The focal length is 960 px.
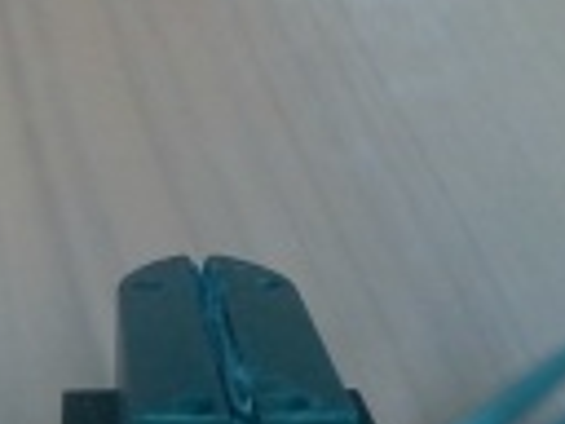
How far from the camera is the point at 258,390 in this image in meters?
0.080

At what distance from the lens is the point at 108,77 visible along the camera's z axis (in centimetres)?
14.8

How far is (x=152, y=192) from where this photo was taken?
14.2 centimetres

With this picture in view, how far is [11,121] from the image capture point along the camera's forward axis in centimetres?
14.2

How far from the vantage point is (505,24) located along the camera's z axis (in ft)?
0.532

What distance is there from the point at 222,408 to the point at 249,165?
0.237 ft

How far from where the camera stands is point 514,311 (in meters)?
0.144

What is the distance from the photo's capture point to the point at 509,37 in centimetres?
16.1

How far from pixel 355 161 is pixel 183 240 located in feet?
0.095

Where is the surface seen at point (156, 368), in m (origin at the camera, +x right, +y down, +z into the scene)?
(-0.011, 0.014, 0.082)

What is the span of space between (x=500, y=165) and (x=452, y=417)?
4.0cm

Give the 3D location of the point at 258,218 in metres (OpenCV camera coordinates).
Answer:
(-0.004, 0.001, 0.143)

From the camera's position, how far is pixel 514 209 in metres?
0.150

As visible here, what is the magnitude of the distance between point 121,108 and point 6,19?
0.078 ft

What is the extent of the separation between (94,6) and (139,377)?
0.285 feet

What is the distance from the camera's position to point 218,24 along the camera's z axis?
0.506ft

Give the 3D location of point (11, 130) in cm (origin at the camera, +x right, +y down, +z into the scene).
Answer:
(-4.1, -1.2, 14.1)

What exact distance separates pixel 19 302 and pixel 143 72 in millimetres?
41
